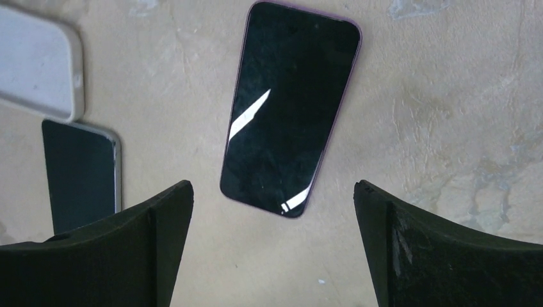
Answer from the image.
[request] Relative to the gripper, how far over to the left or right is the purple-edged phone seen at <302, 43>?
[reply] right 0.017 m
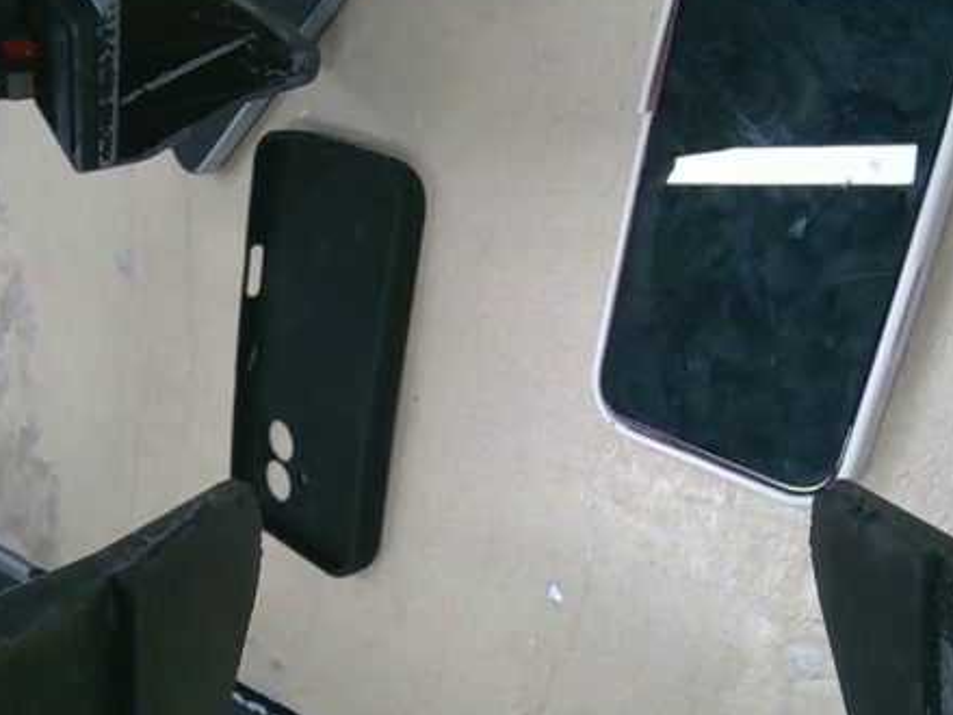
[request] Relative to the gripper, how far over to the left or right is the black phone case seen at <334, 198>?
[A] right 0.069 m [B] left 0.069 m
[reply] B
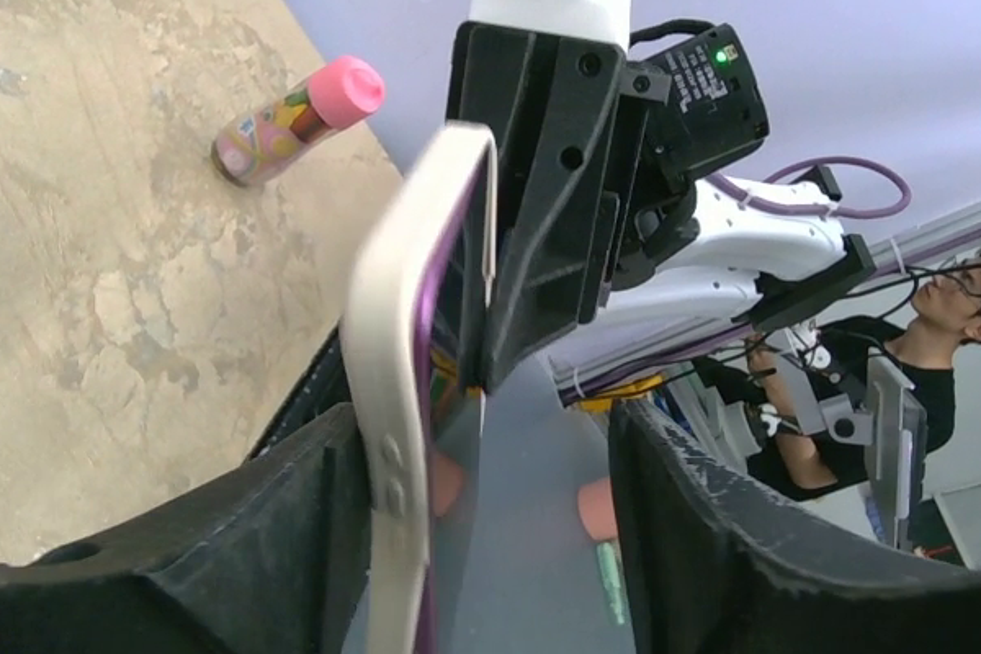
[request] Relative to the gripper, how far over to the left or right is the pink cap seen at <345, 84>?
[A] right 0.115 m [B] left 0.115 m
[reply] B
